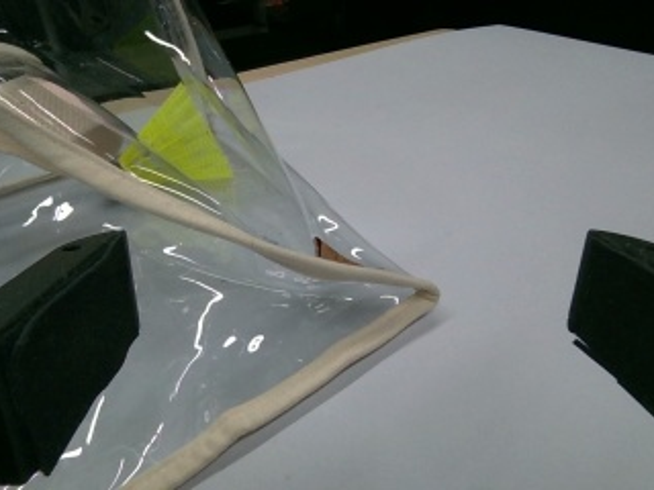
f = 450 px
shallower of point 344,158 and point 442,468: point 442,468
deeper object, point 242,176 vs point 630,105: point 630,105
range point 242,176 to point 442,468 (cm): 21.2
